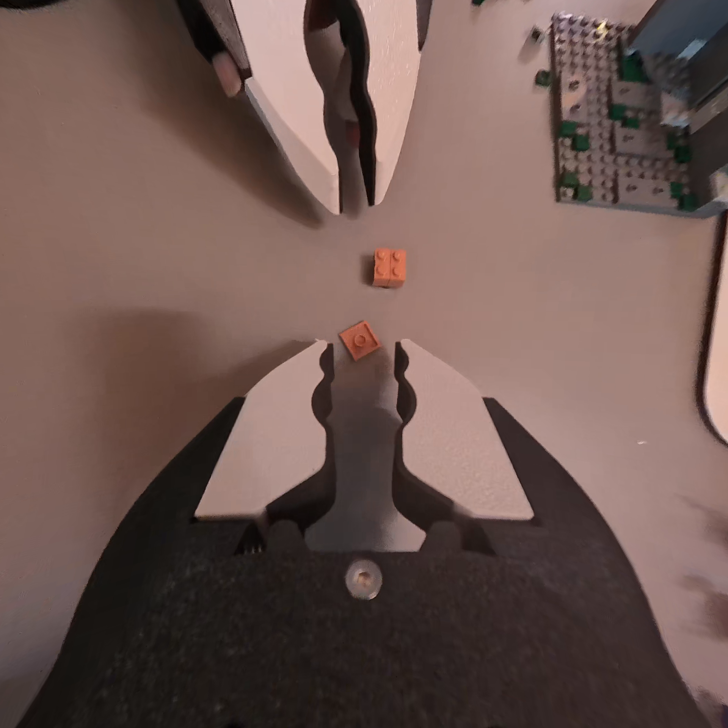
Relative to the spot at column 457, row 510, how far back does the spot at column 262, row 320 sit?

About 9.3 cm.

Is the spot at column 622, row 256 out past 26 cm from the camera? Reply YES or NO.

NO

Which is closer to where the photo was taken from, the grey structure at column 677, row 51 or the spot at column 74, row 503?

The spot at column 74, row 503 is closer to the camera.

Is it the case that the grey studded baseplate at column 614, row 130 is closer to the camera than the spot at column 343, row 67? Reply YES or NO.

NO

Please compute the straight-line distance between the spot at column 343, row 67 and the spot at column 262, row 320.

It's about 13.1 cm.

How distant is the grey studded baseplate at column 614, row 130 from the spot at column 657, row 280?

My estimate is 9.2 cm.

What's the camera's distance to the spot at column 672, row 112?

Roughly 18.3 cm.

